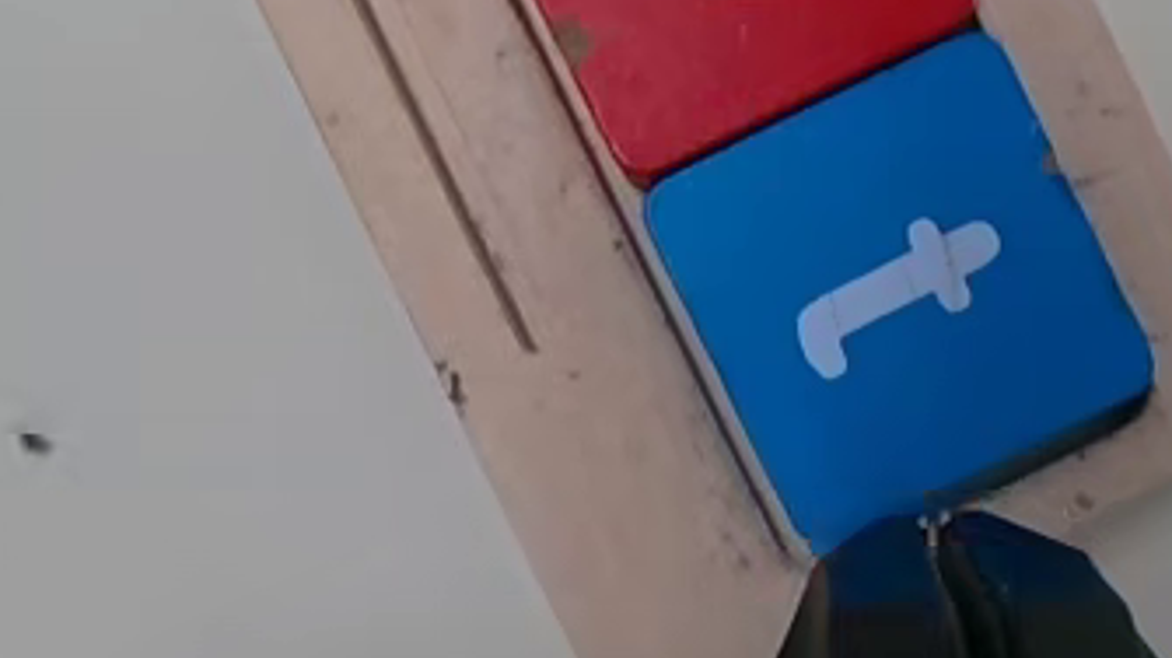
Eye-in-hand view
- For my lab report, what is the width of the blue block near 893,278? Round it.
- ~3 cm
- depth of the blue block near 893,278
Round it.
- ~11 cm
